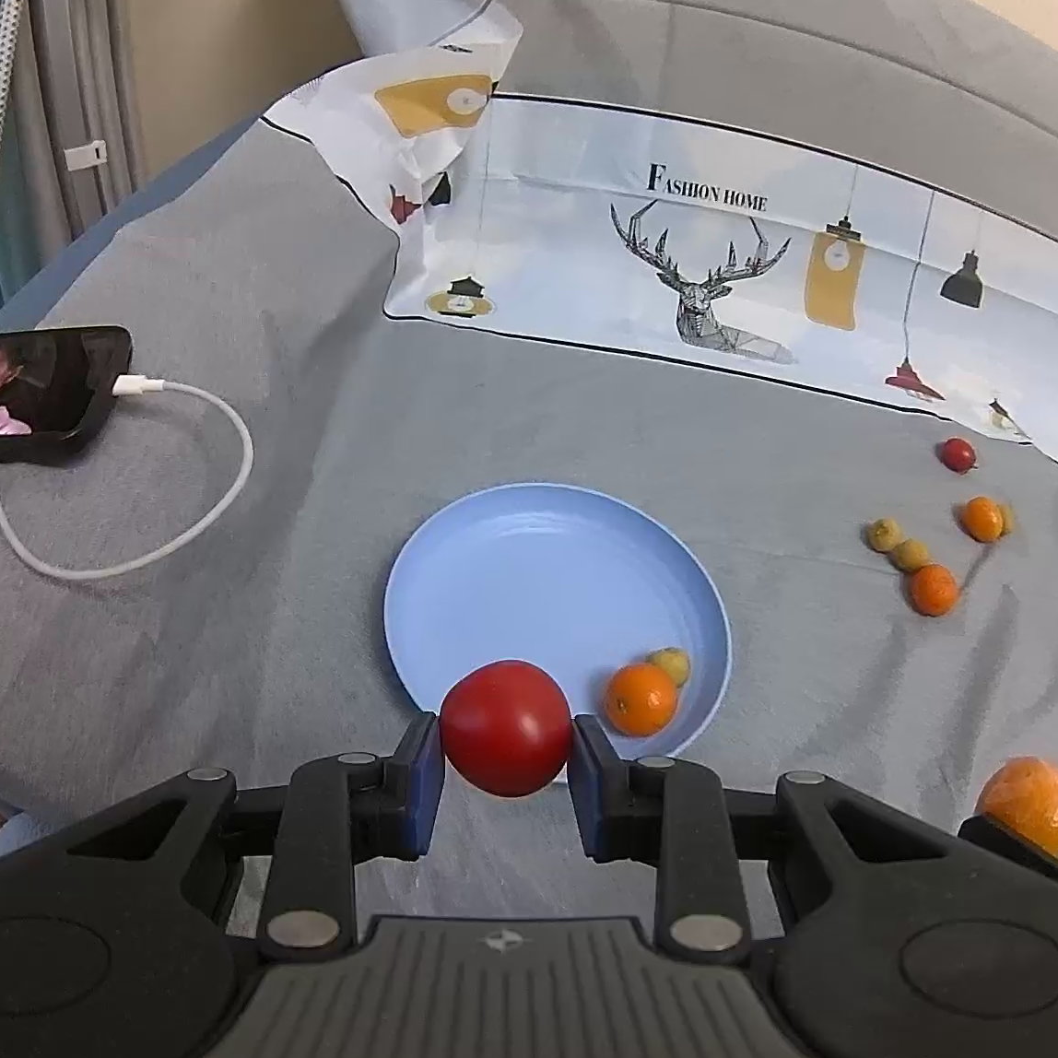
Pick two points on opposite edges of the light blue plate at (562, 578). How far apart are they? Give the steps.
Actual size ≈ 20.0 cm
Edges: (390, 572), (731, 653)
Size in pixels = sqrt((731 - 390)^2 + (653 - 572)^2) = 350 px
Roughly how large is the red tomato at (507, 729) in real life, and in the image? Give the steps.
Actual size ≈ 2.8 cm
Edges: (472, 673), (543, 786)
Size in pixels = sqrt((543 - 472)^2 + (786 - 673)^2) = 133 px
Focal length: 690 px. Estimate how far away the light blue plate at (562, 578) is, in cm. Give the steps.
Distance from the camera = focal length * actual size / size in pixels = 690 * 20.0 / 350 = 39.4 cm
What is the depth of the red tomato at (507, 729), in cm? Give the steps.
Distance from the camera = focal length * actual size / size in pixels = 690 * 2.8 / 133 = 14.5 cm
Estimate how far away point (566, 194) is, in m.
0.620
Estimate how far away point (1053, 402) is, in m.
0.637
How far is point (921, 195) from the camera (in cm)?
55.8
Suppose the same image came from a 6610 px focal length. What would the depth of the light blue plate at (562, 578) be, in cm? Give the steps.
Distance from the camera = focal length * actual size / size in pixels = 6610 * 20.0 / 350 = 377.7 cm
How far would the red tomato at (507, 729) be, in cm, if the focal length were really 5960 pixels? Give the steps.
Distance from the camera = focal length * actual size / size in pixels = 5960 * 2.8 / 133 = 125.5 cm
